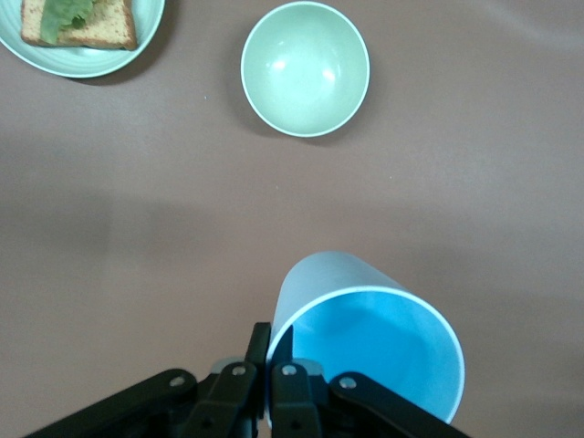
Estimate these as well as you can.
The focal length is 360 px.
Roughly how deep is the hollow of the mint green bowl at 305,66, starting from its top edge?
About 4.3 centimetres
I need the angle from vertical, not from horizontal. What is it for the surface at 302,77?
About 89°
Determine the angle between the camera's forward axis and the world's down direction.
About 10°
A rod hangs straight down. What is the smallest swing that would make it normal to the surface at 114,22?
About 2°
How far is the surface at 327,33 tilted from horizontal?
About 56°
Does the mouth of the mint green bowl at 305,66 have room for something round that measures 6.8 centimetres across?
Yes
